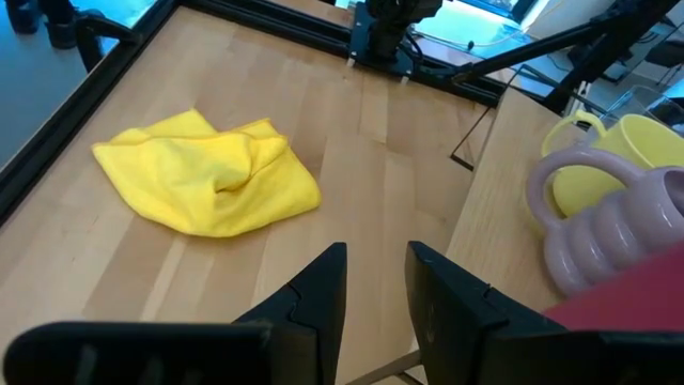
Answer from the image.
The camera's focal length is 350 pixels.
Input: Where is the yellow-green mug near [573, 190] left-right relative to the gripper fingers, and how far? Roughly is fine. Answer in a sentence.
Output: The lateral shift required before the jaws line up with the yellow-green mug near [573, 190] is 192mm to the right.
Input: closer to the fingers: the purple mug near [627, 228] or the yellow cloth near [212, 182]
Answer in a sentence.
Output: Of the yellow cloth and the purple mug near [627, 228], the fingertips are closer to the purple mug.
